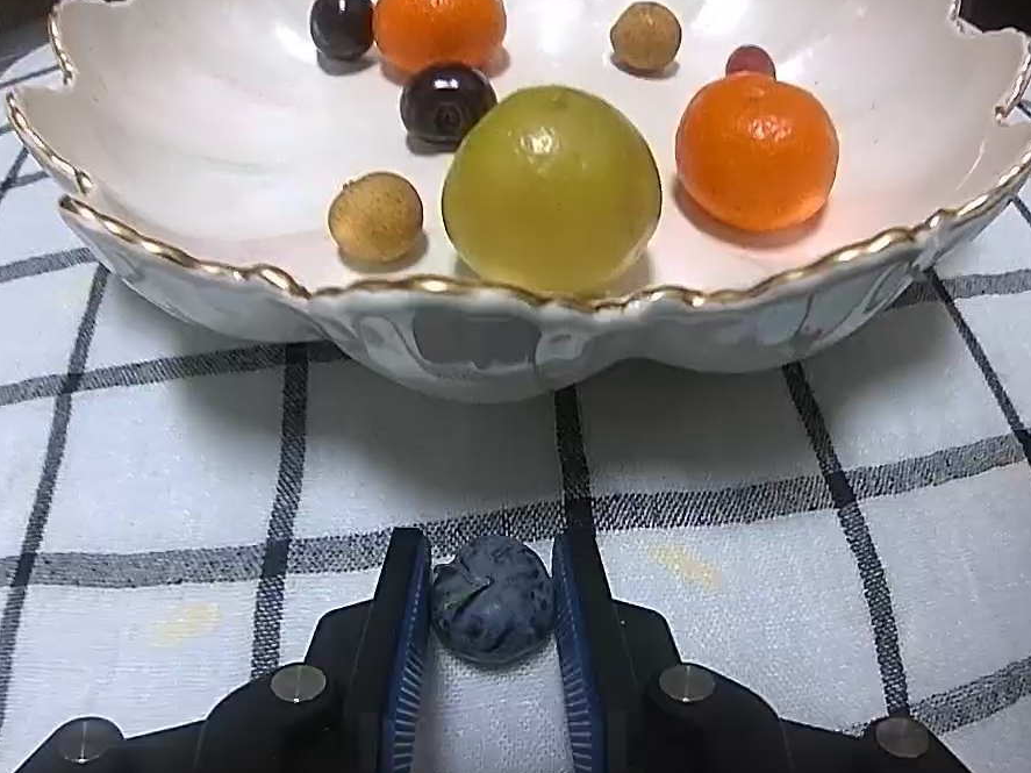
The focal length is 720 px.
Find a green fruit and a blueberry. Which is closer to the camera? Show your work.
Green fruit: at (553, 184), depth ≈ 13.8 cm
Blueberry: at (339, 15), depth ≈ 22.8 cm
Compare the depths: 13.8 < 22.8
Answer: green fruit
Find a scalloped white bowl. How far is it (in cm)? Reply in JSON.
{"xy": [198, 142], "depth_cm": 19.8}
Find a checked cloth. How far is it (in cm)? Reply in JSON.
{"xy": [11, 503], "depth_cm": 14.1}
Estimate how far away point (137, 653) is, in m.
0.122
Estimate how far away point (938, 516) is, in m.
0.134
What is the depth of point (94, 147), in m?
0.151
